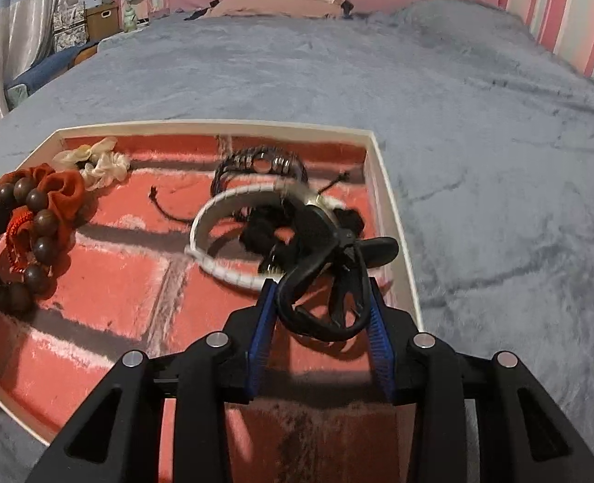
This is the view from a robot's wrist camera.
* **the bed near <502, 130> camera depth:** 298 mm
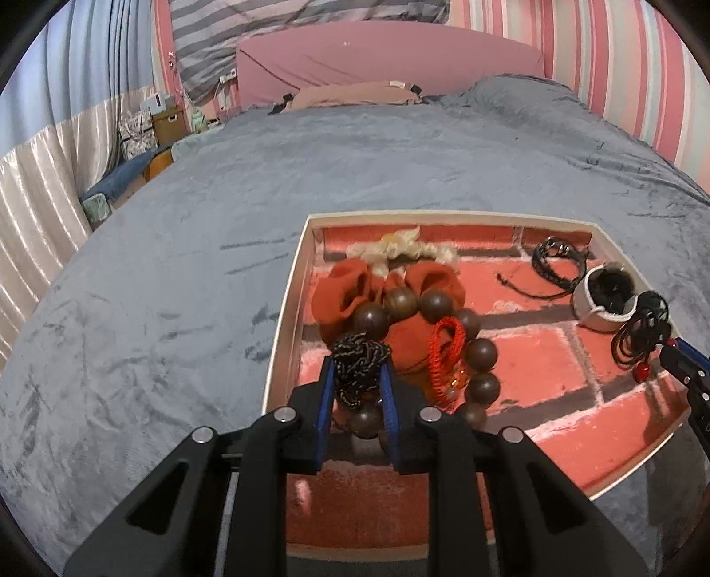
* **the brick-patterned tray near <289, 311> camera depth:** 163 mm
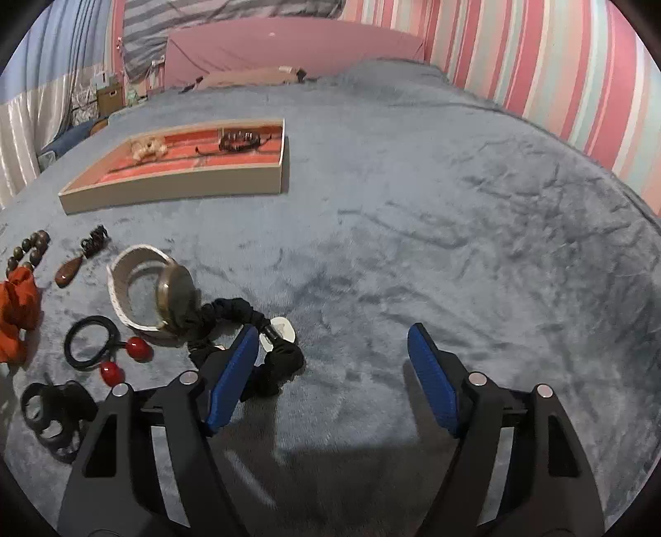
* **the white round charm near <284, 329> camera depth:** 149 mm
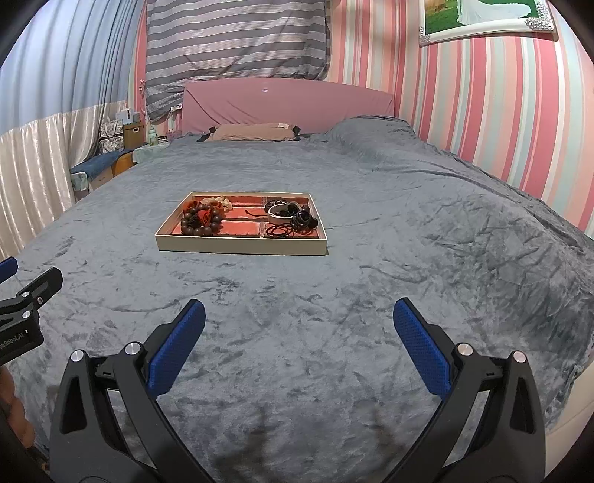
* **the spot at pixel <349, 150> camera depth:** 1293 mm
